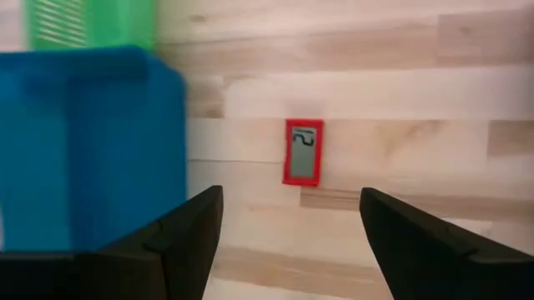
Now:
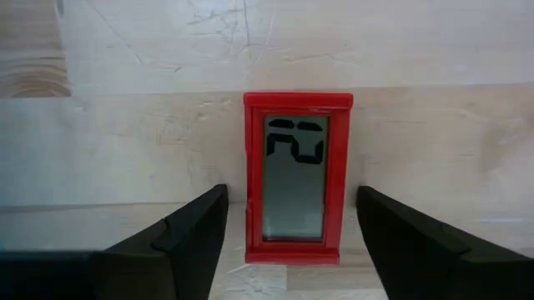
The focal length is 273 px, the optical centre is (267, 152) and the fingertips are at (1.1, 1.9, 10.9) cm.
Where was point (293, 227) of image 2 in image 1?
[302, 172]
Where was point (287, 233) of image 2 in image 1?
[300, 175]
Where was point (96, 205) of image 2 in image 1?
[235, 161]
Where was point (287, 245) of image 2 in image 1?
[299, 179]
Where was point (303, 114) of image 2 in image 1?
[306, 127]
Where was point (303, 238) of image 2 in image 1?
[308, 179]
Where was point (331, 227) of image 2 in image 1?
[316, 173]
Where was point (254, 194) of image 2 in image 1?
[288, 157]
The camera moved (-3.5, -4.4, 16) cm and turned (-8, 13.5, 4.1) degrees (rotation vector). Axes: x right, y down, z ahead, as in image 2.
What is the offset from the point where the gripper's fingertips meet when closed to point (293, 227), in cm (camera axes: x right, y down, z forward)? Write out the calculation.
Match in image 1: (302, 172)
Lens distortion: small
Without the rotation = (302, 172) rotated by (8, -13.5, -4.1) degrees = (237, 133)
Disparity in y = 133 − 227 = -94 px
Pixels from centre = 133 − 152 = -19 px
Depth = (focal length × move down − pixels from centre × move ahead) / disparity = (273 × (-4.4) − (-19) × 16) / (-94) = (-1201.2 − (-304)) / (-94) = -897.2 / (-94) = 9.5 cm
Right of the camera = (x − centre x) × depth / focal length = (293 − 267) × 9.5 / 273 = 0.9 cm
Down from the camera = (y − centre y) × depth / focal length = (227 − 152) × 9.5 / 273 = 2.6 cm
Offset = (right, down, depth) − fingertips = (0.9, 2.6, 9.5) − (1.1, 1.9, 10.9) = (-0.2, 0.7, -1.4) cm
Between the fingers? yes
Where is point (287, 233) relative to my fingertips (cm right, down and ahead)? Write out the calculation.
Match in image 1: (300, 175)
Lens distortion: small
Without the rotation = (300, 175) rotated by (8, -13.5, -4.1) degrees = (236, 137)
Disparity in y = 137 − 233 = -96 px
Pixels from centre = 137 − 152 = -15 px
Depth = (focal length × move down − pixels from centre × move ahead) / disparity = (273 × (-4.4) − (-15) × 16) / (-96) = (-1201.2 − (-240)) / (-96) = -961.2 / (-96) = 10.0 cm
Right of the camera = (x − centre x) × depth / focal length = (287 − 267) × 10.0 / 273 = 0.7 cm
Down from the camera = (y − centre y) × depth / focal length = (233 − 152) × 10.0 / 273 = 3.0 cm
Offset = (right, down, depth) − fingertips = (0.7, 3.0, 10.0) − (1.1, 1.9, 10.9) = (-0.4, 1.1, -0.9) cm
Between the fingers? yes
